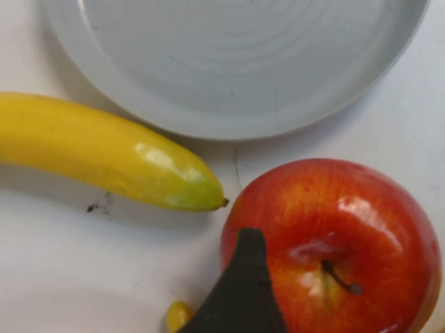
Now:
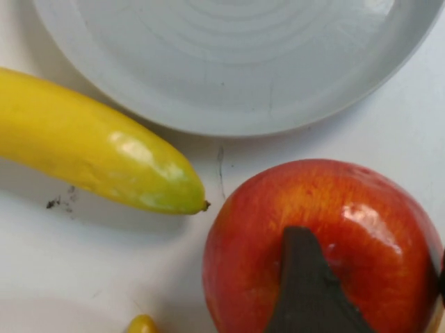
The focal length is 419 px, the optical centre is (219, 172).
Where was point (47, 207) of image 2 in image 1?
[88, 210]
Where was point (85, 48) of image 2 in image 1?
[110, 70]
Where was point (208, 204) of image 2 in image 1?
[227, 200]
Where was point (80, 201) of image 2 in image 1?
[115, 205]
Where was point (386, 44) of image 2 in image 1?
[380, 44]
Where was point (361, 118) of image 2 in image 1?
[362, 113]
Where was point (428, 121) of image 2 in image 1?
[426, 111]
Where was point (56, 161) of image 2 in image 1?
[92, 172]
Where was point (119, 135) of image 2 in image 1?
[142, 146]
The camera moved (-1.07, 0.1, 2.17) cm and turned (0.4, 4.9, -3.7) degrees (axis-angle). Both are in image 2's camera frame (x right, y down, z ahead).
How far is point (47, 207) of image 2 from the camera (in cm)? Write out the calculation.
Match in image 1: (88, 210)
Lens distortion: small
Without the rotation = (88, 210) rotated by (-0.4, -4.9, 3.7) degrees = (45, 204)
Parallax in y = 204 − 207 = -3 px, too small to triangulate
Estimated depth ≈ 20.1 cm
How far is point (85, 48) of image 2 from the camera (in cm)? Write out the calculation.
Match in image 1: (110, 70)
Lens distortion: small
Without the rotation = (110, 70) rotated by (-0.4, -4.9, 3.7) degrees = (78, 62)
Parallax in y = 62 − 48 = 14 px
Pixels from centre = 62 − 172 = -110 px
Depth = (focal length × move down − pixels from centre × move ahead) / parallax = (419 × 0.1 − (-110) × 2.17) / 14 = (41.9 − (-238.7)) / 14 = 280.6 / 14 = 20.0 cm
